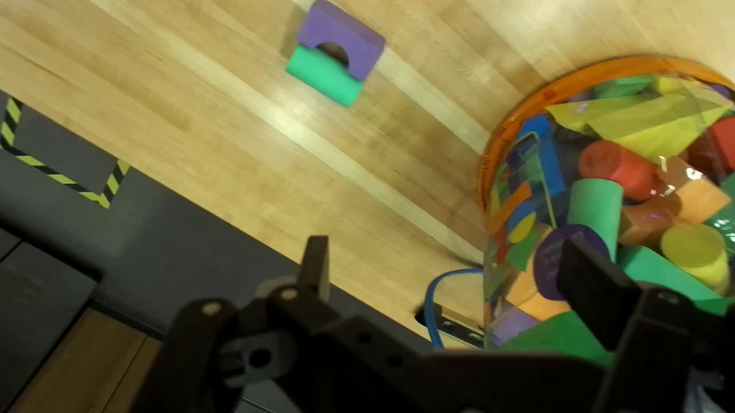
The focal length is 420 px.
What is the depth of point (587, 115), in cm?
39.9
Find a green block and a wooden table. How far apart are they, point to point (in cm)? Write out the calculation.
Green block: pixel (324, 75), depth ≈ 41.3 cm
Wooden table: pixel (201, 143), depth ≈ 51.5 cm
Difference in the image plane ≈ 16.9 cm
Depth difference = 51.5 - 41.3 = 10.2 cm
Straight-line distance = √(difference in the image plane² + depth difference²) = √(16.9² + 10.2²) = 19.7 cm
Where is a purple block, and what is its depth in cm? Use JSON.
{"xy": [347, 31], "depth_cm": 38.8}
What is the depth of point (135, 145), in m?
0.524
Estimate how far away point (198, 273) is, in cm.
217.5
